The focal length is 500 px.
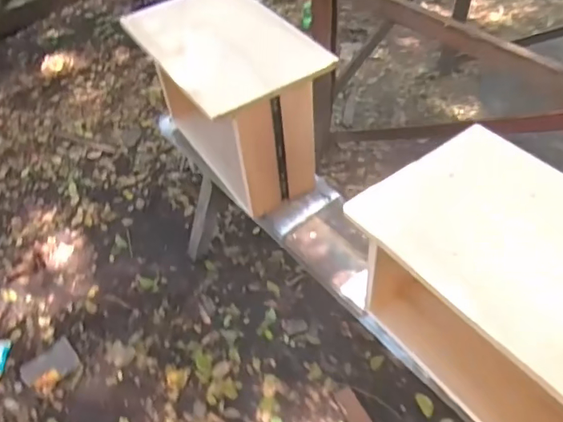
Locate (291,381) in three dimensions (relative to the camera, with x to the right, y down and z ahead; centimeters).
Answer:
(2.7, 47.9, 140.5)

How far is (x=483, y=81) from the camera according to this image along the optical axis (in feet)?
6.954

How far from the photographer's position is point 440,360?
105.2 cm

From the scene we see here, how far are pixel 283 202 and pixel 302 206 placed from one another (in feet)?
0.164

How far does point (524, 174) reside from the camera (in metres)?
0.826

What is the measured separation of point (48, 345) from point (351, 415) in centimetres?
90.4

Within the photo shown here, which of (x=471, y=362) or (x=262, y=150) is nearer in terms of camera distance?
(x=471, y=362)

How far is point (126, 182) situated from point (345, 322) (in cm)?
97.4

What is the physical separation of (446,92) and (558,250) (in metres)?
1.480

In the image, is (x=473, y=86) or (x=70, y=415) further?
(x=473, y=86)

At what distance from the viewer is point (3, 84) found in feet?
7.125

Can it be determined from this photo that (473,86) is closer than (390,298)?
No

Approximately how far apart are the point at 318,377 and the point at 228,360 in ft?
0.861

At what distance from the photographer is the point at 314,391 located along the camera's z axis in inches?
54.44

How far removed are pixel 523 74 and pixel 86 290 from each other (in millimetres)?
1392

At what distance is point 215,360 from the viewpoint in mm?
1450

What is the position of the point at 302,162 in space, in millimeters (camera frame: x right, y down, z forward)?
(51, -117, 1221)

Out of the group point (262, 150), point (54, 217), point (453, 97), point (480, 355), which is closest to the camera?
point (480, 355)

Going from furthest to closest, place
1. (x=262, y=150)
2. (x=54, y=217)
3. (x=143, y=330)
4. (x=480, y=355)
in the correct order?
(x=54, y=217)
(x=143, y=330)
(x=262, y=150)
(x=480, y=355)

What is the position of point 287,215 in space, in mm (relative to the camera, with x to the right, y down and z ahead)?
(14, 10, 1270)

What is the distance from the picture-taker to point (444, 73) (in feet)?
7.088

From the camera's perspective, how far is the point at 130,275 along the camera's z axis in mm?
1635

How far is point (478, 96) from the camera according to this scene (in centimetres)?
211.4
